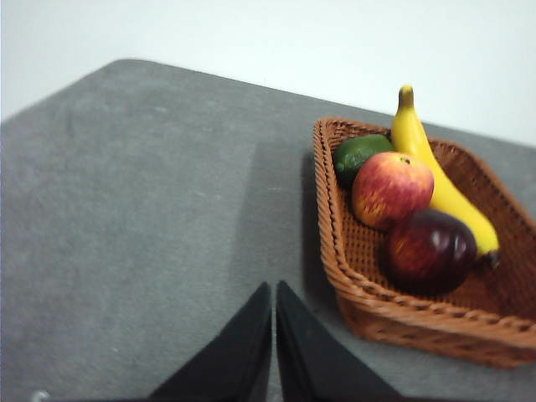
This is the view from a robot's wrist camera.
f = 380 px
> If the green fruit seen at [354, 151] were knocked straight sideways toward the farther of the photo's left and right edges, which edge would it head for, right or left?
left
> With pixel columns counted from the left edge, is the centre column minus the brown wicker basket seen at [482, 322]'s column positive or negative?
negative
